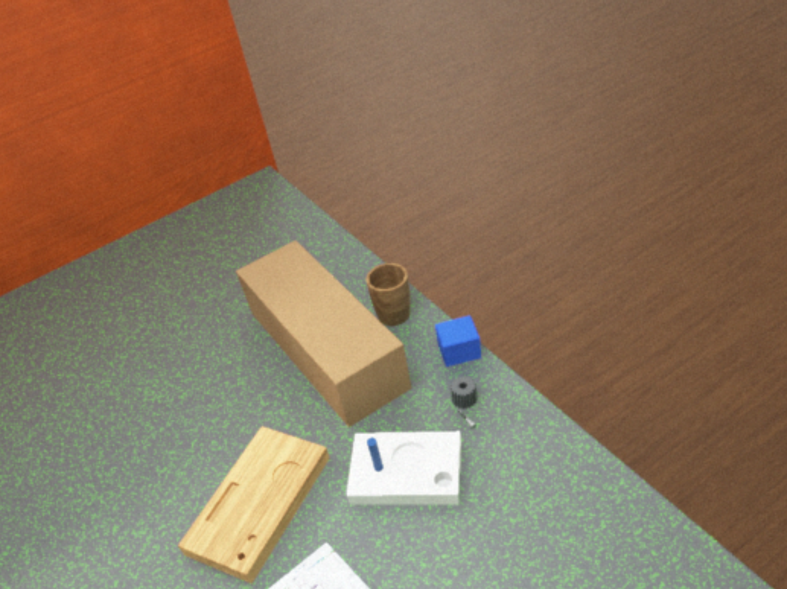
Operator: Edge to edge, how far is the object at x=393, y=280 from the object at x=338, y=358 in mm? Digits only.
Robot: 28
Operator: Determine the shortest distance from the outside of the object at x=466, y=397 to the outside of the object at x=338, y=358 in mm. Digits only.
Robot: 48
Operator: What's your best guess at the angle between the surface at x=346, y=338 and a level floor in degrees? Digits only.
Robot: 0
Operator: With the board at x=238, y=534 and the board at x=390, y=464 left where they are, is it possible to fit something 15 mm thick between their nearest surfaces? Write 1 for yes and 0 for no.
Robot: 1
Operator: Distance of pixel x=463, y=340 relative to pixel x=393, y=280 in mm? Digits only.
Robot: 134
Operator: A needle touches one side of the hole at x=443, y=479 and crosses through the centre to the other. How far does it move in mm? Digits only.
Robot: 19
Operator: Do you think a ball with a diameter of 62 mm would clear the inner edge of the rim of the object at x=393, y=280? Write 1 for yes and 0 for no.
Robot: 0
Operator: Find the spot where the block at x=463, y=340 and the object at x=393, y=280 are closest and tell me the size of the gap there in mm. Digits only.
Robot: 54
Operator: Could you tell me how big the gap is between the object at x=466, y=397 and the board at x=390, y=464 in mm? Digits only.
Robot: 44
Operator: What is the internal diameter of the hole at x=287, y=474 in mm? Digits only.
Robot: 31
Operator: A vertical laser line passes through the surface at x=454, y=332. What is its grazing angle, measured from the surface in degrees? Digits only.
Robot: 90
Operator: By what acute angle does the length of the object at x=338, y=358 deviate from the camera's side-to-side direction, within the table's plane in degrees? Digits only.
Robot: 56
